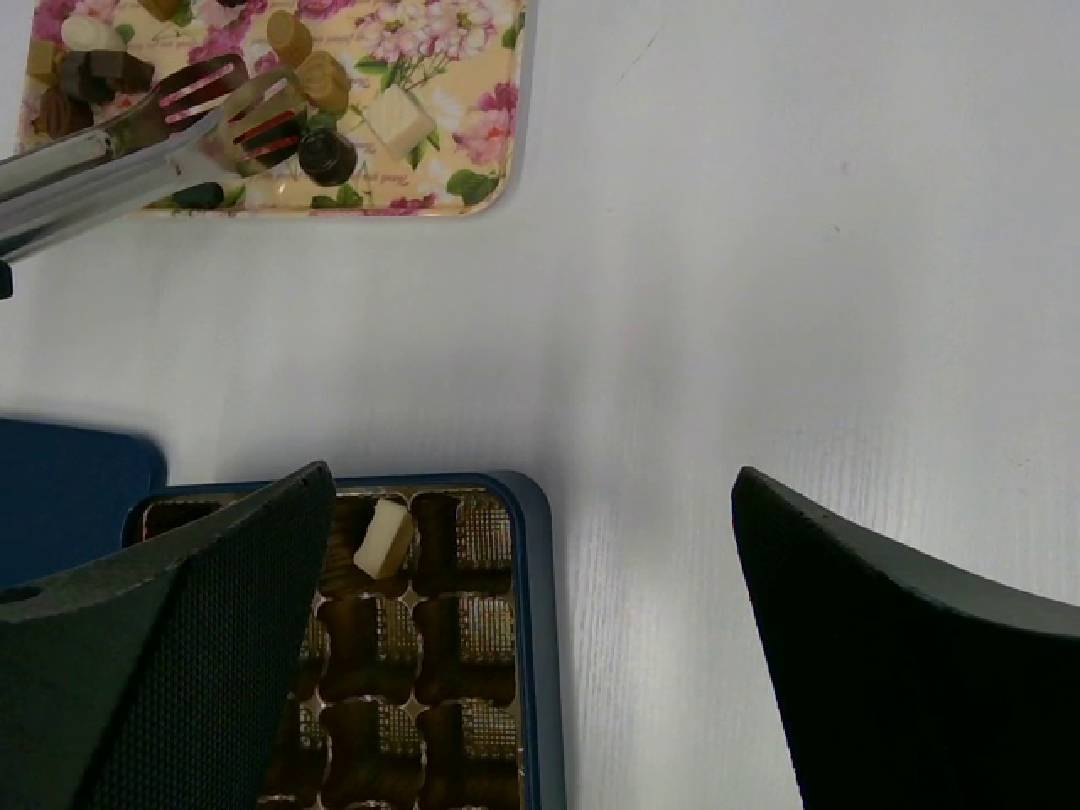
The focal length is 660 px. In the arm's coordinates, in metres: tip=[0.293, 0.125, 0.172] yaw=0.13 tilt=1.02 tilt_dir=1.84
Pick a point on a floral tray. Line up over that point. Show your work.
Floral tray: at (481, 189)
Where the gripper would land: (616, 487)
Error right in the picture: about -0.063 m
Error up in the picture: about 0.145 m
Picture right, in the arm's axes = (cos(yaw), sin(yaw)) = (cos(0.13), sin(0.13)) = (0.992, 0.130)
Picture up, in the arm's axes = (-sin(yaw), cos(yaw)) = (-0.130, 0.992)
Move = error right * picture right + error up * picture up = -0.063 * (0.992, 0.130) + 0.145 * (-0.130, 0.992) = (-0.081, 0.136) m
New position = tip + move = (0.293, 0.125) + (-0.081, 0.136) = (0.212, 0.261) m
Distance to move = sqrt((-0.081)^2 + 0.136^2) = 0.158 m
Lined up before moving (within 0.02 m)? 0.158 >= 0.02, so no
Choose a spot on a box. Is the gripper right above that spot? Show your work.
Box: at (527, 675)
Where the gripper would land: (616, 487)
Error right in the picture: about -0.027 m
Error up in the picture: about -0.071 m
Picture right, in the arm's axes = (cos(yaw), sin(yaw)) = (cos(0.13), sin(0.13)) = (0.992, 0.130)
Picture up, in the arm's axes = (-sin(yaw), cos(yaw)) = (-0.130, 0.992)
Move = error right * picture right + error up * picture up = -0.027 * (0.992, 0.130) + (-0.071) * (-0.130, 0.992) = (-0.018, -0.074) m
New position = tip + move = (0.293, 0.125) + (-0.018, -0.074) = (0.275, 0.051) m
Distance to move = sqrt((-0.018)^2 + (-0.074)^2) = 0.076 m
Lined up (within 0.02 m)? 0.076 >= 0.02, so no
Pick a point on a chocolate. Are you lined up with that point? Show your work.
Chocolate: at (394, 118)
Where the gripper would land: (616, 487)
Error right in the picture: about -0.102 m
Error up in the picture: about 0.178 m
Picture right, in the arm's axes = (cos(yaw), sin(yaw)) = (cos(0.13), sin(0.13)) = (0.992, 0.130)
Picture up, in the arm's axes = (-sin(yaw), cos(yaw)) = (-0.130, 0.992)
Move = error right * picture right + error up * picture up = -0.102 * (0.992, 0.130) + 0.178 * (-0.130, 0.992) = (-0.124, 0.163) m
New position = tip + move = (0.293, 0.125) + (-0.124, 0.163) = (0.169, 0.288) m
Distance to move = sqrt((-0.124)^2 + 0.163^2) = 0.205 m
Lined up (within 0.02 m)? 0.205 >= 0.02, so no
